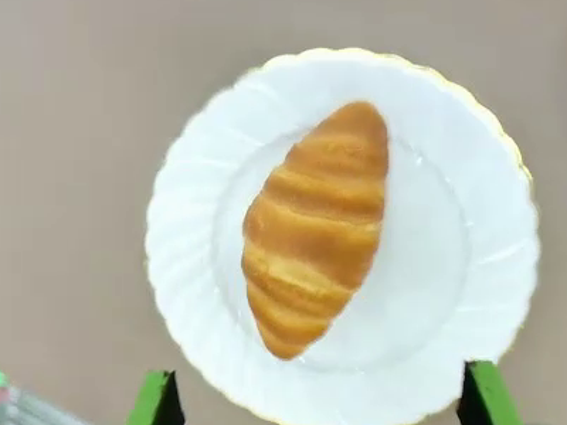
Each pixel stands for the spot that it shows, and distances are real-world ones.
From point x=187, y=308 to point x=81, y=255 it is 8cm.
Of point x=159, y=418 and point x=271, y=301, the one farther from the camera is point x=271, y=301.
The distance between the camera and point x=95, y=404 comes out to 34cm.
The straight-line distance between point x=163, y=241 and point x=159, y=418 is 18cm.
